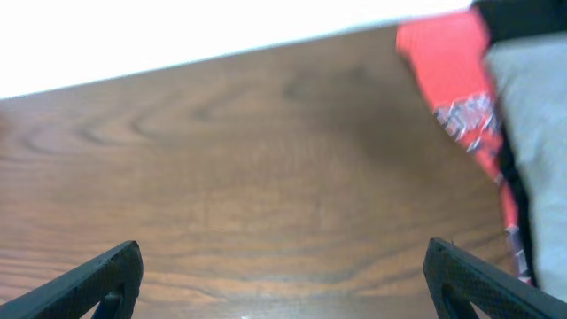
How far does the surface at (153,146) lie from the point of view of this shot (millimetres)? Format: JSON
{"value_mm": 419}
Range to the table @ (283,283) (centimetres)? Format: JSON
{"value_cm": 31.7}
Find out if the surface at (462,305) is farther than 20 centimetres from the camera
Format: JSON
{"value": false}
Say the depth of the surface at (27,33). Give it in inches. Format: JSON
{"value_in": 14.9}
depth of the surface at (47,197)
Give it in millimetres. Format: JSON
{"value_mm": 427}
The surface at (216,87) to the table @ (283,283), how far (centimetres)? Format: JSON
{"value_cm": 29.0}
